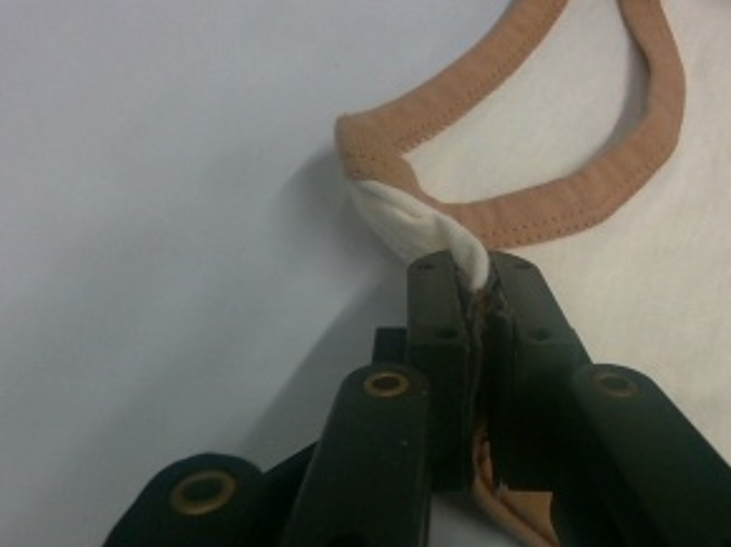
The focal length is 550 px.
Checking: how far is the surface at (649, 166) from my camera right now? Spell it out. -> Thirteen centimetres
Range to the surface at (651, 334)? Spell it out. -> Eleven centimetres
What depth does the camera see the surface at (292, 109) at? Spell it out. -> Thirteen centimetres
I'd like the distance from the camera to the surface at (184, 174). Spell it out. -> Twelve centimetres
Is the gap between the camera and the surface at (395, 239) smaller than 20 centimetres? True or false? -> True
